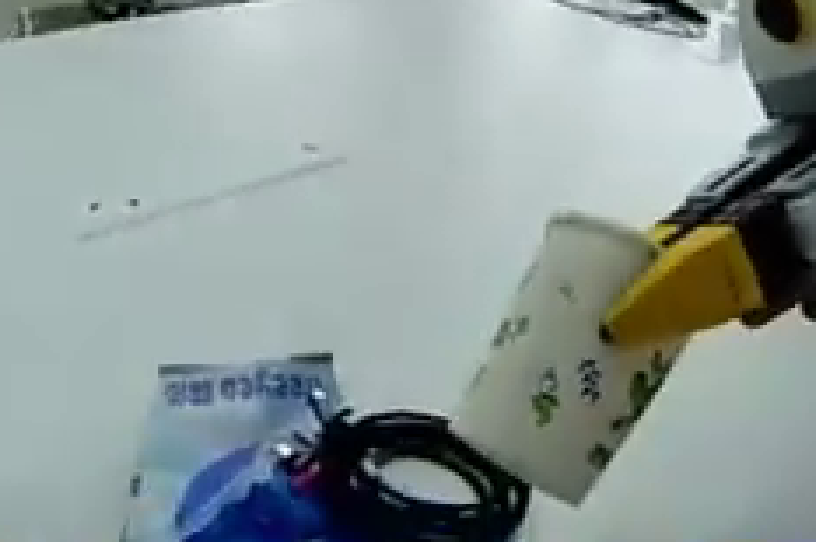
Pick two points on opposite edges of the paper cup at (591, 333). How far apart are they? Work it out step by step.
Actual size: about 8.3 cm
Edge pixels: (521, 476), (640, 234)
Size in pixels = sqrt((640 - 521)^2 + (476 - 234)^2) = 270 px
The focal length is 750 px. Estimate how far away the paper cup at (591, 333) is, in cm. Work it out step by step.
Distance from the camera = focal length * actual size / size in pixels = 750 * 8.3 / 270 = 23.1 cm
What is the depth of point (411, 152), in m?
0.742
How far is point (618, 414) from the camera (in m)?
0.219
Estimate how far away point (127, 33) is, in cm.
103.5
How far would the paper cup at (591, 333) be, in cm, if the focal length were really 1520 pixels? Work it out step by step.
Distance from the camera = focal length * actual size / size in pixels = 1520 * 8.3 / 270 = 46.7 cm
